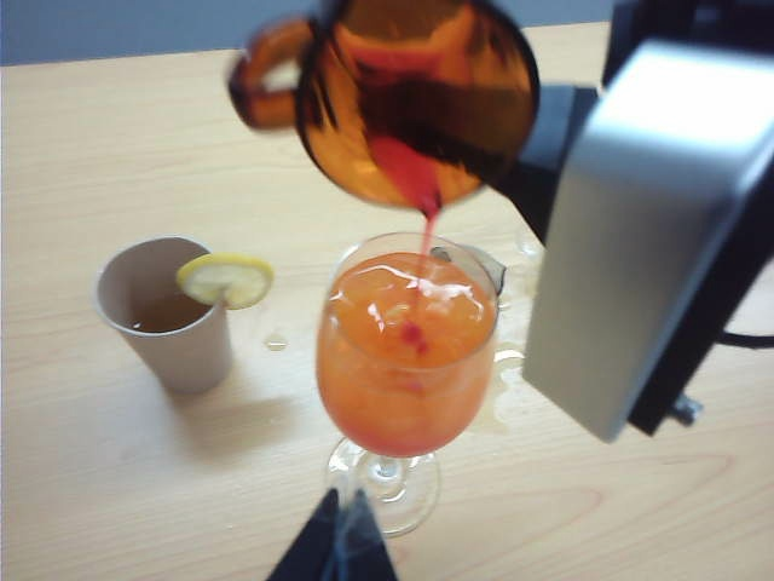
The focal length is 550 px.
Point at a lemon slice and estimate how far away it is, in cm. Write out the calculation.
Pixel: (232, 277)
Edge pixels: (178, 270), (270, 288)
Size in the image = sqrt((270 - 178)**2 + (288 - 270)**2) = 94 px
Physical size ~ 5.3 cm
Depth = focal length * physical size / size in the image = 550 * 5.3 / 94 = 31.0 cm
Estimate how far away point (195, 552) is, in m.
0.33
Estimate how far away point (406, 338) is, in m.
0.20
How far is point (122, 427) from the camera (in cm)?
36.9
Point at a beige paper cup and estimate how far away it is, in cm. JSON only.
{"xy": [175, 333], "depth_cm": 31.0}
